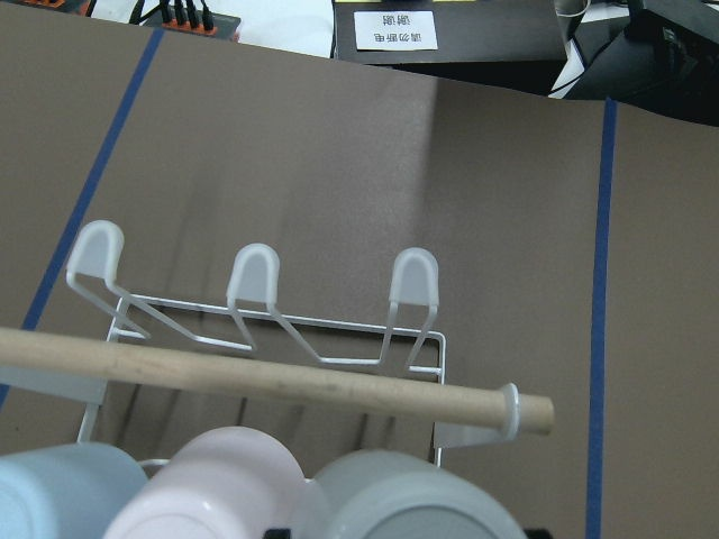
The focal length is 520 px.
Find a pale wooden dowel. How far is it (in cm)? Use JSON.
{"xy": [203, 373], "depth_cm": 18.7}
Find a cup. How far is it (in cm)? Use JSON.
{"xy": [63, 491], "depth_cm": 19.3}
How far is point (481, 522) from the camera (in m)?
0.124
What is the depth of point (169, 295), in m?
0.376
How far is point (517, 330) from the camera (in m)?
0.378
